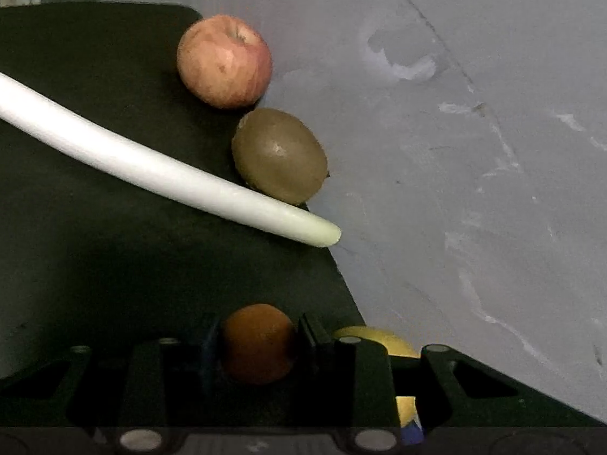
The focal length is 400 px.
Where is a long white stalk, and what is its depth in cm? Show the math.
Pixel: (142, 155)
Edges: (135, 185), (151, 149)
Span in the image = sqrt((151 - 135)^2 + (185 - 149)^2) = 39 px
Real span ≈ 2.1 cm
Depth = focal length * real span / span in the image = 400 * 2.1 / 39 = 21.5 cm
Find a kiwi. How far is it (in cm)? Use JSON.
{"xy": [280, 162], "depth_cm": 23.4}
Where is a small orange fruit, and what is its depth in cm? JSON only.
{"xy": [257, 344], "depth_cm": 15.2}
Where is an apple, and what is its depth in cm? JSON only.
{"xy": [225, 61], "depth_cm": 23.7}
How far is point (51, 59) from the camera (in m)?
0.22
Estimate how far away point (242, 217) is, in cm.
23.1
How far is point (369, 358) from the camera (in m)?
0.10
